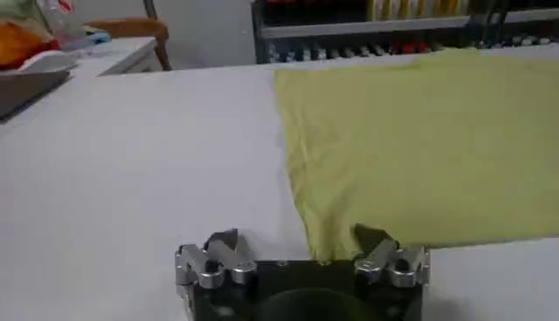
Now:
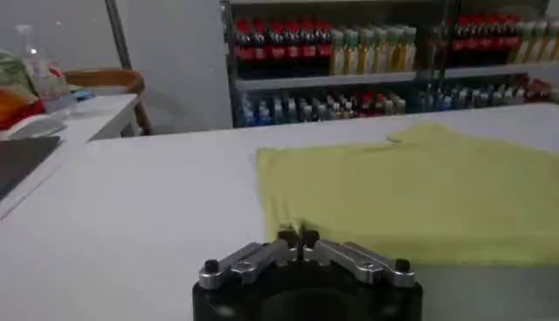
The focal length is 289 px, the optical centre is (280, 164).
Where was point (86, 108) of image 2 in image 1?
[101, 49]
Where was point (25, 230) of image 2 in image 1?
[15, 155]
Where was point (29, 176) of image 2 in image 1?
[32, 107]
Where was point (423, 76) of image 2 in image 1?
[477, 21]
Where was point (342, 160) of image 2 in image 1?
[372, 95]
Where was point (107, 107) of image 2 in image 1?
[123, 48]
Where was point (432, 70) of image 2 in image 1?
[490, 13]
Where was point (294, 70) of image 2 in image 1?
[326, 15]
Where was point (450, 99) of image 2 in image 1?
hidden
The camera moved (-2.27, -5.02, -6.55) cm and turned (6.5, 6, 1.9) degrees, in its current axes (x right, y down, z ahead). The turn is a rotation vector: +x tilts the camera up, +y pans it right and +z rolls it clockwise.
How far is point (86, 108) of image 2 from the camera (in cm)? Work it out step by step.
In image 1: (101, 49)
Lens distortion: small
With the camera's turn undone = (101, 49) rotated by (-6.5, -6, -1.9) degrees = (61, 85)
Shift in x = 61 - 86 = -25 px
Pixels from centre = 61 - 280 = -219 px
Depth = (focal length * move right - pixels from centre * move ahead) / shift = (289 * (-2.27) - (-219) * (-6.55)) / (-25) = (-656.03 - 1434.45) / (-25) = -2090.48 / (-25) = 83.6 cm
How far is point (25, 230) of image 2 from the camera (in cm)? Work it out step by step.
In image 1: (15, 155)
Lens distortion: small
With the camera's turn undone = (15, 155) rotated by (-6.5, -6, -1.9) degrees = (-48, 199)
Shift in x = -48 - 25 = -73 px
Pixels from centre = -48 - 280 = -328 px
Depth = (focal length * move right - pixels from centre * move ahead) / shift = (289 * (-2.27) - (-328) * (-6.55)) / (-73) = (-656.03 - 2148.4) / (-73) = -2804.43 / (-73) = 38.4 cm
